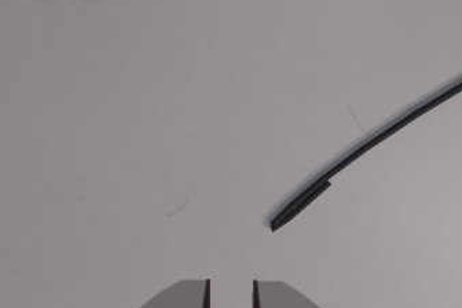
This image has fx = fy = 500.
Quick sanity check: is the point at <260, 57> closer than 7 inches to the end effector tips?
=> yes
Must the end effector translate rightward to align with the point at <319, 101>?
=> yes
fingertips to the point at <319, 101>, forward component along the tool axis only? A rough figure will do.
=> 4 inches
